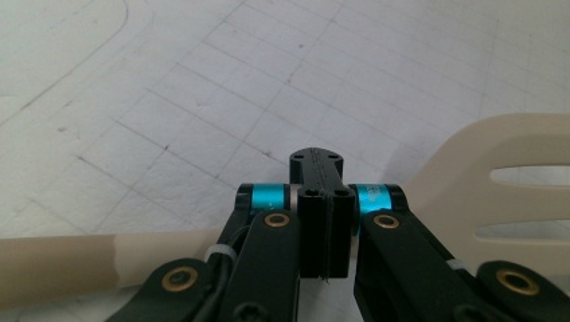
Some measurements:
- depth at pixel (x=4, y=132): 10.8 centimetres
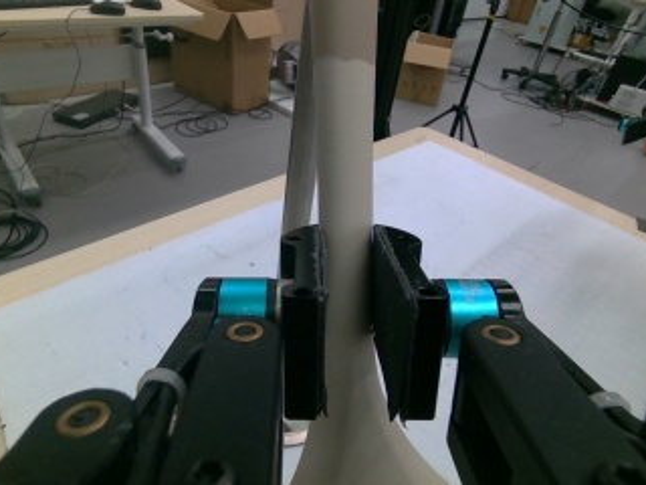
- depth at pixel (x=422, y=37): 297.8 centimetres
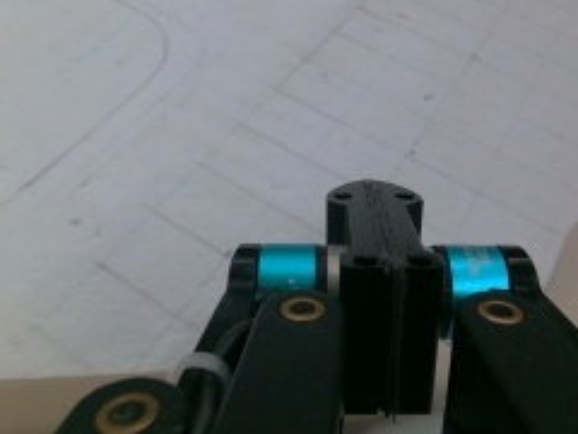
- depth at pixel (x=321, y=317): 6.5 centimetres
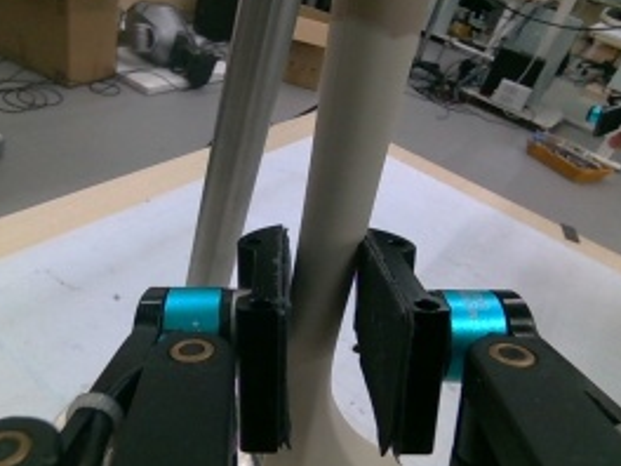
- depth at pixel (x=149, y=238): 47.3 centimetres
